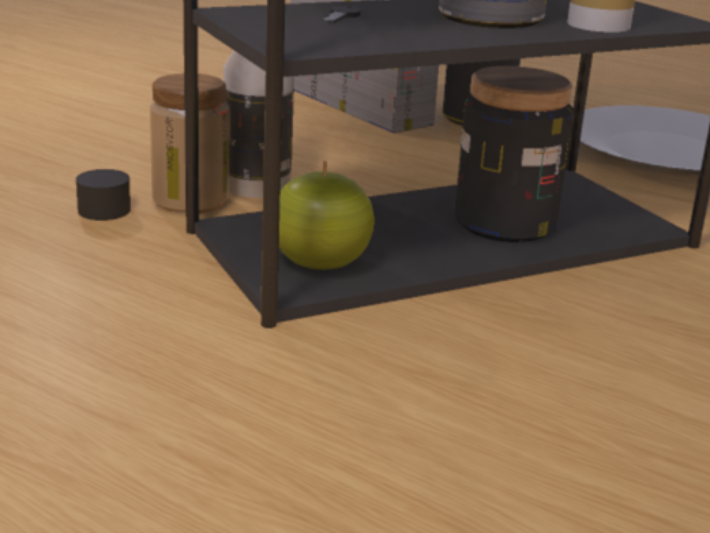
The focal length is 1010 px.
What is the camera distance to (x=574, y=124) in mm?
887

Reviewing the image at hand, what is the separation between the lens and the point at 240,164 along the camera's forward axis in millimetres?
822

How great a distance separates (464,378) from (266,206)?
155 millimetres

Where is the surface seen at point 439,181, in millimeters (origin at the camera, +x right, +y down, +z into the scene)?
(75, -75, 888)

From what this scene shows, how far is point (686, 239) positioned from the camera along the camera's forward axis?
30.83 inches

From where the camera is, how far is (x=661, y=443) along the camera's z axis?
21.54 inches

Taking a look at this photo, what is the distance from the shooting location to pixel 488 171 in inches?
28.74

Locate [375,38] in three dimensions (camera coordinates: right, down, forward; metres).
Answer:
(0.013, -0.144, 0.632)

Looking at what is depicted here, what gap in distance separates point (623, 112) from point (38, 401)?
2.381 feet

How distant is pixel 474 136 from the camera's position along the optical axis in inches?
28.75

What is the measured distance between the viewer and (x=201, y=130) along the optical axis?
29.89 inches

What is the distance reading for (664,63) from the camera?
133.8cm

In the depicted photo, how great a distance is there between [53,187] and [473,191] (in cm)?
34.8
